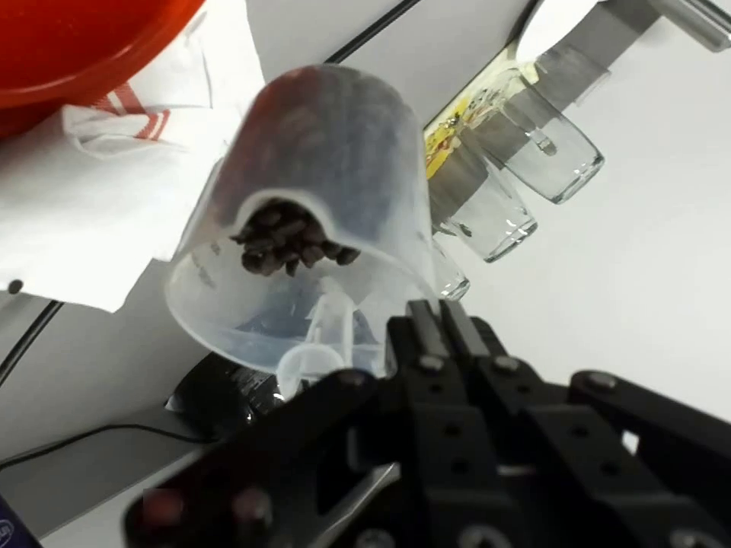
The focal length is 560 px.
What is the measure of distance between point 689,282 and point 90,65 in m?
1.11

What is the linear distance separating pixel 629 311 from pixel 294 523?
3.769ft

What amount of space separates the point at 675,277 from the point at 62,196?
42.53 inches

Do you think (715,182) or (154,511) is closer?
(154,511)

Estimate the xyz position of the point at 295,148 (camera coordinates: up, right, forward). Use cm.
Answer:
(3.8, -2.2, 16.9)

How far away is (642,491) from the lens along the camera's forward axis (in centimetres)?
8.4

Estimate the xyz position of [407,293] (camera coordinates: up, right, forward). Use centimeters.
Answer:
(-0.7, 1.4, 19.5)

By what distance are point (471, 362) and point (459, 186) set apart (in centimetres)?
101.6

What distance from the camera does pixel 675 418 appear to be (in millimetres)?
111

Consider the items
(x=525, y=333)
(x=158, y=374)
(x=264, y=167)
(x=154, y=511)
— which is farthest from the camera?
(x=525, y=333)

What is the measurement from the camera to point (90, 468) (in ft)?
2.63

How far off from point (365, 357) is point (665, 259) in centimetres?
105.6

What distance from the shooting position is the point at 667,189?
1079 mm

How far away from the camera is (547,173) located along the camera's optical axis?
108.6 cm

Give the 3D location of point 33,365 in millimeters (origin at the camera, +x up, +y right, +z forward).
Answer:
(-91, -330, 535)

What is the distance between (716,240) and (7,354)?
3.684 feet

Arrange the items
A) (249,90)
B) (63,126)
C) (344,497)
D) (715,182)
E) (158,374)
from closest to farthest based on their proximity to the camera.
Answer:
(344,497) < (63,126) < (249,90) < (158,374) < (715,182)

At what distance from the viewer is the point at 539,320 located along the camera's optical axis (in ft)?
3.88

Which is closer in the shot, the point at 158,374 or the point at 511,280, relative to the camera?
the point at 158,374

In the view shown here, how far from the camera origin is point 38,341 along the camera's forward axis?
1.663ft

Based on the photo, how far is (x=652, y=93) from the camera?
107.2 centimetres

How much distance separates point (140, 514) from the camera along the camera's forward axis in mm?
80

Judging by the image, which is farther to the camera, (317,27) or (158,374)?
(158,374)
